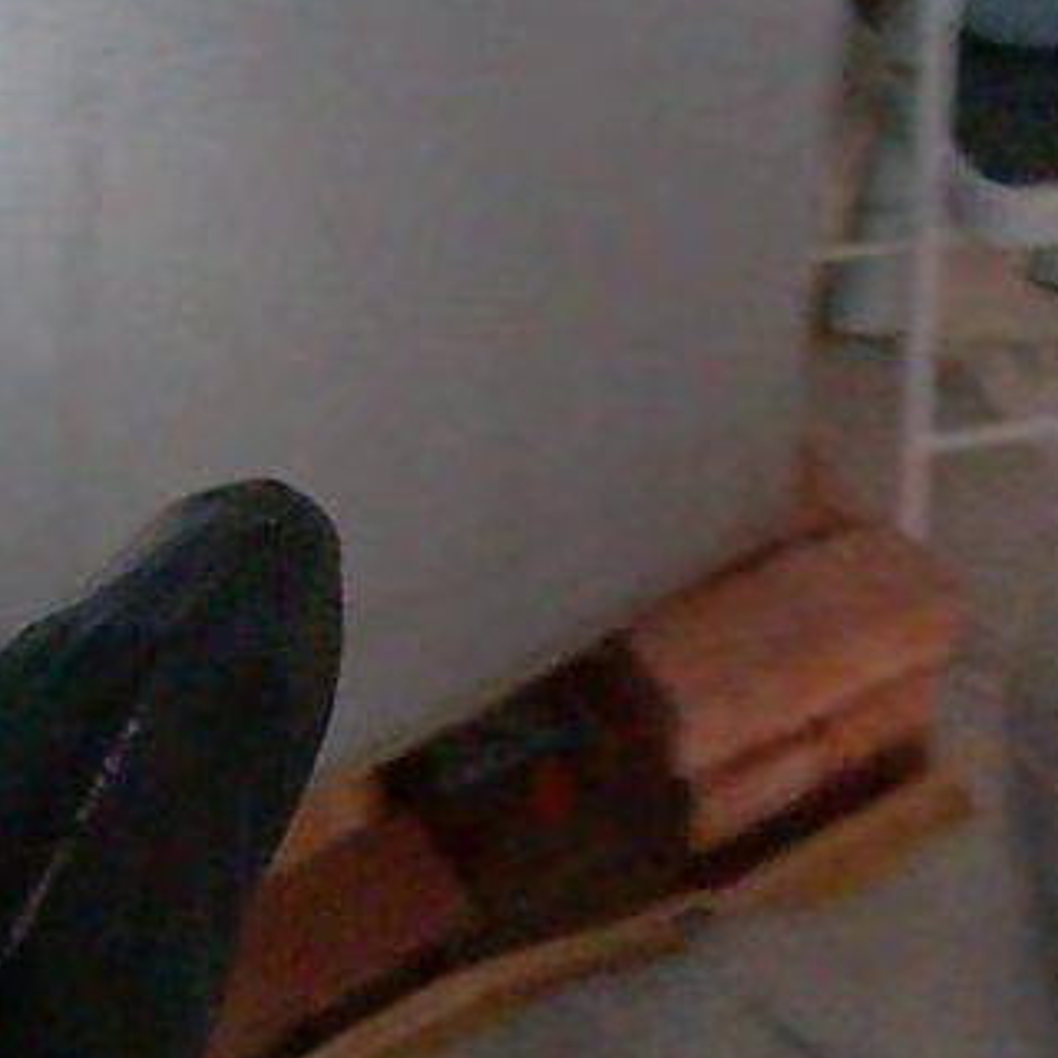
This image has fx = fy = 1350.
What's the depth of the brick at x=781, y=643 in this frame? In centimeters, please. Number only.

80.0

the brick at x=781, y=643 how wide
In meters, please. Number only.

0.096

